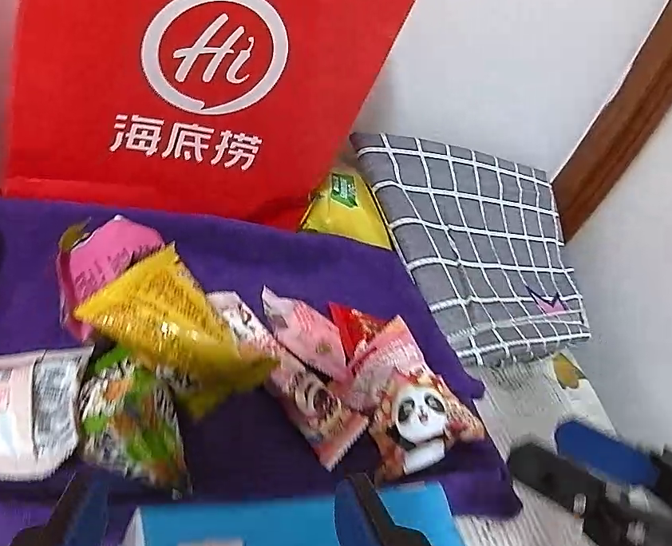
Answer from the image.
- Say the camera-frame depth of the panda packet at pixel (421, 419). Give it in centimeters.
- Roughly 27.8 cm from the viewpoint.
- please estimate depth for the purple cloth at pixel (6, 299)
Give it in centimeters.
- 24.1 cm, roughly.
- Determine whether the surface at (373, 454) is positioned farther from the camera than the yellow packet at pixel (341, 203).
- no
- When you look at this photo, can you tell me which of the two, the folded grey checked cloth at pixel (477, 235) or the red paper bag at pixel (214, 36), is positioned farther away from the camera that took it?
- That's the folded grey checked cloth.
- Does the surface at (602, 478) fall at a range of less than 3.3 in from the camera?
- no
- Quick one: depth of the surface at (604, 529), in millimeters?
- Looks like 133 mm.
